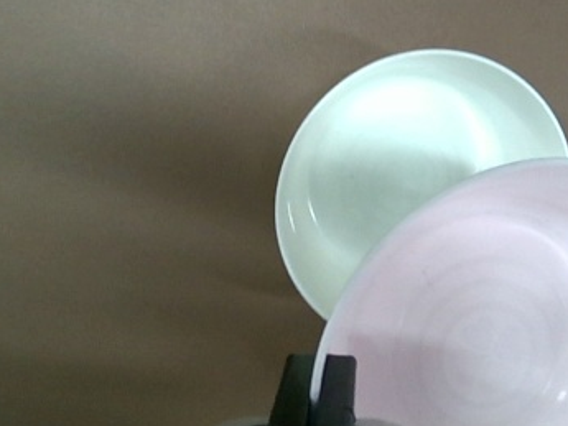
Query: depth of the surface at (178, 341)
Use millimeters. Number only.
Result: 293
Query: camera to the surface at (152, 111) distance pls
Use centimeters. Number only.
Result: 26.6
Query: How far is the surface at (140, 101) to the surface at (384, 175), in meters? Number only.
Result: 0.106
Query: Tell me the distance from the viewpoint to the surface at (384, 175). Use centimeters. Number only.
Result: 27.5
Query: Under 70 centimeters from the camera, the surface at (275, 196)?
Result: Yes
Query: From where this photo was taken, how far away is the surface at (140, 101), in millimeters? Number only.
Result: 264
